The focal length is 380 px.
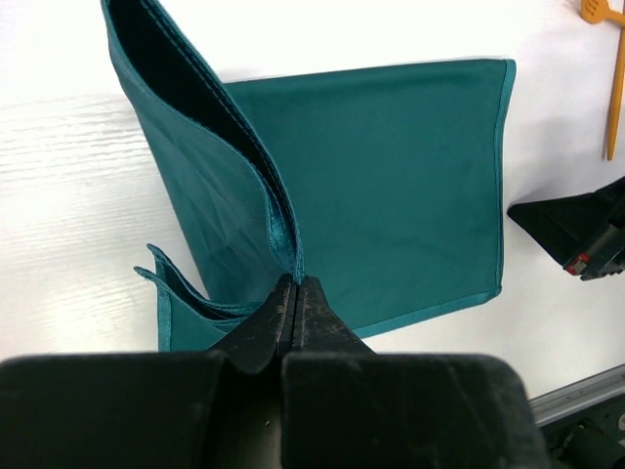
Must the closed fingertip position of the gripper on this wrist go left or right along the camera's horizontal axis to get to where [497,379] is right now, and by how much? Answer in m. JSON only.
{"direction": "right", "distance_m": 0.022}

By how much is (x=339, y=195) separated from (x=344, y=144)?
0.042 metres

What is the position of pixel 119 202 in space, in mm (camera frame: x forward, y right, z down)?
(278, -143, -27)

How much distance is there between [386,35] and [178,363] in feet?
1.077

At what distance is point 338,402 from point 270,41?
297 millimetres

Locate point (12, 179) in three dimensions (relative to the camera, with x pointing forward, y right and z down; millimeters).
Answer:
(255, -204, -41)

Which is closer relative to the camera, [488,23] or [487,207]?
[488,23]

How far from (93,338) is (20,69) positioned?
19.4 cm

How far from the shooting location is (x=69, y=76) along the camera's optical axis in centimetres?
24.9

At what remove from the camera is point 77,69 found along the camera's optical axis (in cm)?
25.0

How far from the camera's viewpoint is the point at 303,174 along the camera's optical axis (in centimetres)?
30.8

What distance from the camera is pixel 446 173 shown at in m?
0.346

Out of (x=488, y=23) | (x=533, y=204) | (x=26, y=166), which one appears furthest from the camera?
(x=533, y=204)

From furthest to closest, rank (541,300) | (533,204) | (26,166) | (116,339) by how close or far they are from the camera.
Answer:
(541,300) > (533,204) > (116,339) > (26,166)

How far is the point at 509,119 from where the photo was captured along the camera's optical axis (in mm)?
356

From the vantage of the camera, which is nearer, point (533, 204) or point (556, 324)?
point (533, 204)

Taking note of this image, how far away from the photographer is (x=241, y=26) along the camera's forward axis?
0.892ft

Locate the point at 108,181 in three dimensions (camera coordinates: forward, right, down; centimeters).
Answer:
(27.2, -14.8, -4.2)

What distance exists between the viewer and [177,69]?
0.148 meters

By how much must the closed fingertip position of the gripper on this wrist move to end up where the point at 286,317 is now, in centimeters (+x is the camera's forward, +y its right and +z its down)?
(-5.0, -0.2, 0.4)

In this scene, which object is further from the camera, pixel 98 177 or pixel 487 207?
pixel 487 207

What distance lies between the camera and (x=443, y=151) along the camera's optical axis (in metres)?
0.339

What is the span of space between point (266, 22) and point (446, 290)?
28.6 centimetres

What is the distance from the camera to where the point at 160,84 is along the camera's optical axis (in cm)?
15.2

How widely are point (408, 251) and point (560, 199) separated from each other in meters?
0.142

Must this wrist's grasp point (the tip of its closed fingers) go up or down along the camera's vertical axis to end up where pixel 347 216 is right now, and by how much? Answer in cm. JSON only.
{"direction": "up", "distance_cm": 3.6}

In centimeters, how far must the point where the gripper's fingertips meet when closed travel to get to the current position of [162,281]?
17.5
